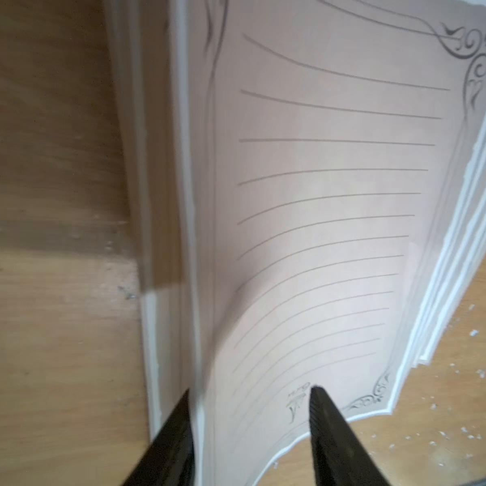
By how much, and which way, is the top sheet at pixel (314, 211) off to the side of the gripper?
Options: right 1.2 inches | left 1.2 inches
right 1.2 inches
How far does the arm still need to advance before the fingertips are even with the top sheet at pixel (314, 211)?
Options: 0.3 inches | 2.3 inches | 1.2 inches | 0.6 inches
2.3 inches
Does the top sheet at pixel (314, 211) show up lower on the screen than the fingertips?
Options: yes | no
no
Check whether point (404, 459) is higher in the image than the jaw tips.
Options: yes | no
no
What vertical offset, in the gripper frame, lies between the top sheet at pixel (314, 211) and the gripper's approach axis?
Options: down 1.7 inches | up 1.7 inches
up 1.7 inches
